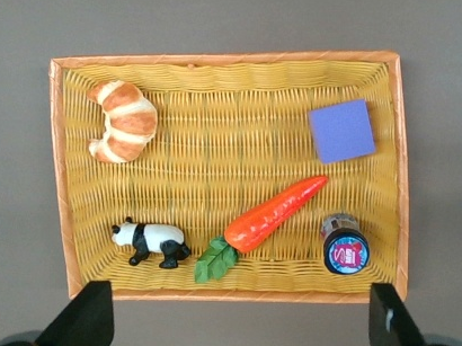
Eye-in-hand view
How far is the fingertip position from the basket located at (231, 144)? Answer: 15 in
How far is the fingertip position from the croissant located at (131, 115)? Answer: 15 in
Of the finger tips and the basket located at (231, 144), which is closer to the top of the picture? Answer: the basket located at (231, 144)
